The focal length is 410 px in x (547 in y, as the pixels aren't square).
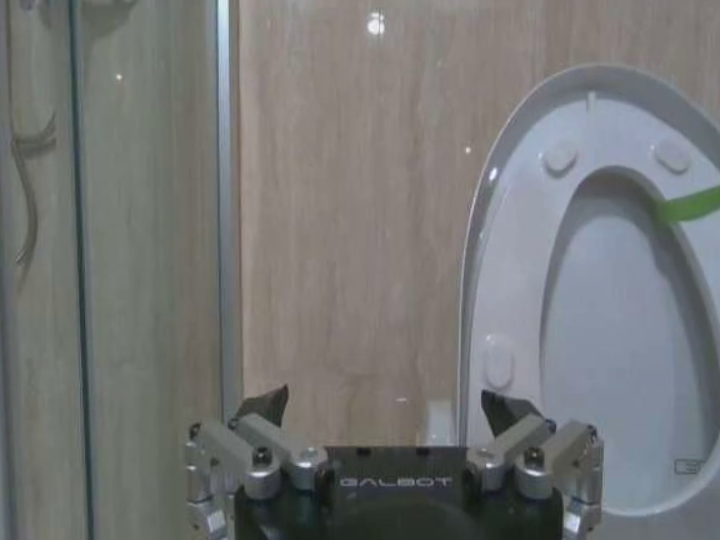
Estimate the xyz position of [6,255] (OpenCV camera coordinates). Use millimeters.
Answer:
(-324, -10, 380)

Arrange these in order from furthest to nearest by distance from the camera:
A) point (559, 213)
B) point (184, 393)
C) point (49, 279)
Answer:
point (184, 393) > point (559, 213) > point (49, 279)

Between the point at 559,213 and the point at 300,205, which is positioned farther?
the point at 300,205

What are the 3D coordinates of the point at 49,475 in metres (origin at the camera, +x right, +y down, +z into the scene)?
(-0.336, 0.167, 0.446)

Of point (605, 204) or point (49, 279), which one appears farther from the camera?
point (605, 204)

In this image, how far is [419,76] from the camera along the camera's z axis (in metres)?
0.793

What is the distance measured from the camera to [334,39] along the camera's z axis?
0.801m

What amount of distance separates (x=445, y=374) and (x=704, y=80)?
648mm

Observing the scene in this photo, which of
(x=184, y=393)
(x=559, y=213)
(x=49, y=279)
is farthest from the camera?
(x=184, y=393)

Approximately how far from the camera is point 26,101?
40.0 centimetres

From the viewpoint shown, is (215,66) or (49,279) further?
(215,66)

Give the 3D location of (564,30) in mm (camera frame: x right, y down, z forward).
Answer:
(392, -345, 768)

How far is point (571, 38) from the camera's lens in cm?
76.8

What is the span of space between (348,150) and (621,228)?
1.588ft

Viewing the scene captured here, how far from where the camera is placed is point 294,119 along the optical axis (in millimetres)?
814

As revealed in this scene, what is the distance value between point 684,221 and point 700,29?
469 mm

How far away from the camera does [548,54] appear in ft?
2.538

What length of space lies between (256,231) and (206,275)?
0.115 m

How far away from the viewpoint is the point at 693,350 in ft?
1.617

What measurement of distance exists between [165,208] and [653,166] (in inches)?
27.48

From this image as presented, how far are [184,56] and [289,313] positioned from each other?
0.393 m

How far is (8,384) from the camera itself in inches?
15.29

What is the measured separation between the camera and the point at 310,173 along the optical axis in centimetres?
81.4
